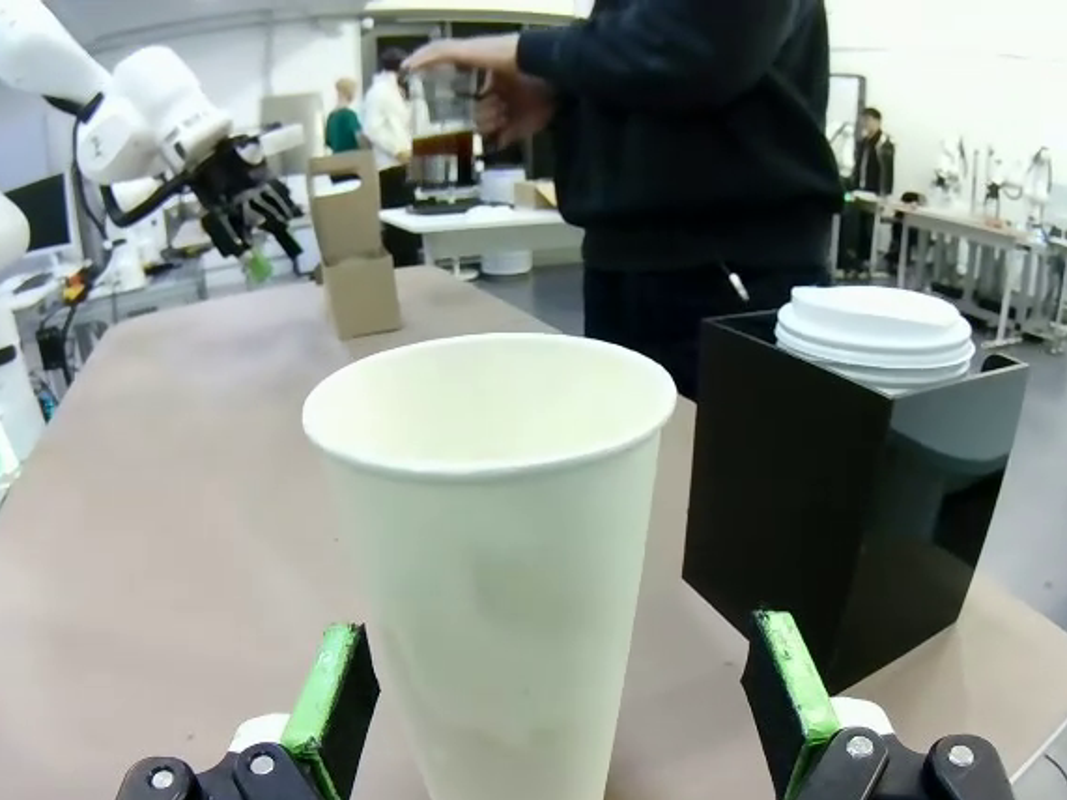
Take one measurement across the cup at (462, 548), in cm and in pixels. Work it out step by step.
Physical span ~ 13.2 cm
Edges: (422, 772), (502, 333)
Apparent span = sqrt((502 - 422)**2 + (772 - 333)**2) = 446 px
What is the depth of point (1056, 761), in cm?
106.2
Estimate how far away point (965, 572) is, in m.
0.29
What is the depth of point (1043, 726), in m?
0.23
